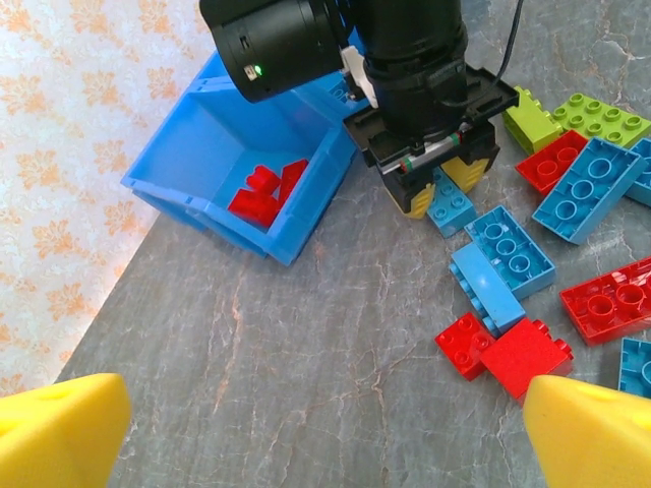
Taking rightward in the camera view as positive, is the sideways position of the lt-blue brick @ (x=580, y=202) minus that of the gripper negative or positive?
positive
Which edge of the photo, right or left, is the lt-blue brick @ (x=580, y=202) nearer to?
right
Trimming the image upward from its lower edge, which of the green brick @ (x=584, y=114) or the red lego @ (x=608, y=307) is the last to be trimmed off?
the green brick
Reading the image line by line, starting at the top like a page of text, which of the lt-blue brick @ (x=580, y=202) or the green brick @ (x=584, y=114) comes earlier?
the green brick
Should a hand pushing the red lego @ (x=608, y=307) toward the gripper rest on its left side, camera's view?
no
